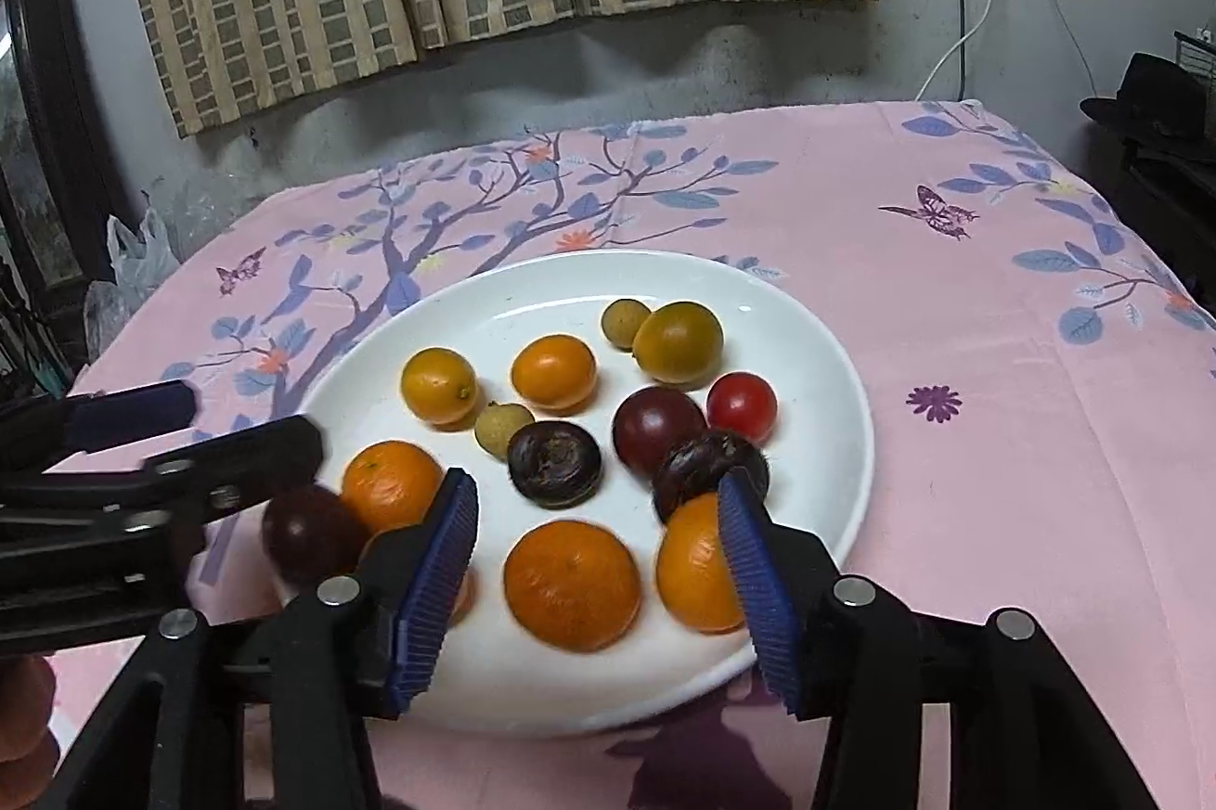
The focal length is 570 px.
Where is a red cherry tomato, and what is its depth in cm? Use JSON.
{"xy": [743, 402], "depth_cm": 21.7}
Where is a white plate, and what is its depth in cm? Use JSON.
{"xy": [505, 682], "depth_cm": 16.1}
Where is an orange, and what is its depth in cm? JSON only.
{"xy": [573, 586], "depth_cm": 15.9}
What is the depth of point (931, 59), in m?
0.809
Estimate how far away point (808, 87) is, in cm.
89.2
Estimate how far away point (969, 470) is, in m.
0.190
